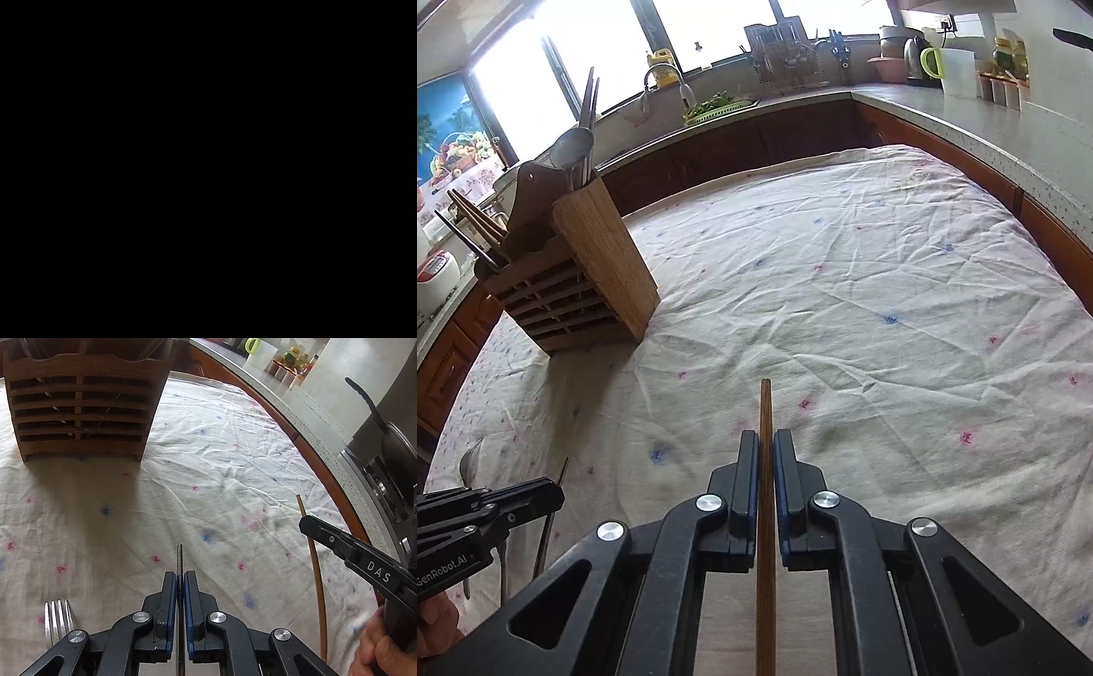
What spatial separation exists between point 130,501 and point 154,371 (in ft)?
0.397

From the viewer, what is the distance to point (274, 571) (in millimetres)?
211

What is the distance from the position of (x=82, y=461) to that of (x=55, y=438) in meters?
0.039

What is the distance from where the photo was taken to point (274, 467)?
1.133ft

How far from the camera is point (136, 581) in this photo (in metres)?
0.145

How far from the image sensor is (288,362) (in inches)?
36.72

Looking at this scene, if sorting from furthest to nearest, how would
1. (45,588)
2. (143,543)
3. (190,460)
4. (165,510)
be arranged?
1. (190,460)
2. (165,510)
3. (143,543)
4. (45,588)

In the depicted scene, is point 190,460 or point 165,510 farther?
point 190,460

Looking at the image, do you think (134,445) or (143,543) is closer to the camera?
(143,543)

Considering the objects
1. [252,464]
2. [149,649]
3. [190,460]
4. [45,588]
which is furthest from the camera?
[252,464]

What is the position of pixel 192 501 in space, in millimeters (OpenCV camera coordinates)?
(-17, -6, 219)

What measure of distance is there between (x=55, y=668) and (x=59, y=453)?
214 millimetres

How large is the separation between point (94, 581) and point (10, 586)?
0.071 meters

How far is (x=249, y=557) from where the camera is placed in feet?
0.679

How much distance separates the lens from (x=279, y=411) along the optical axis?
536 mm

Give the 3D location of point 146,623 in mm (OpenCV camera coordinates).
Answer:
(-21, 42, 65)

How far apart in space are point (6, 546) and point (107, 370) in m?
0.166

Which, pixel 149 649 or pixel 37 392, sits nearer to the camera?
pixel 149 649

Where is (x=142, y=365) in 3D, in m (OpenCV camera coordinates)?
(-0.048, -0.118, 0.136)

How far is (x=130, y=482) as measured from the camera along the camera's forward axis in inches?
7.80

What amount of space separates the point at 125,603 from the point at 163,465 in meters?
0.156

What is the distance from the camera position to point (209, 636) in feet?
0.214

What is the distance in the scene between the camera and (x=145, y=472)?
21.4 centimetres
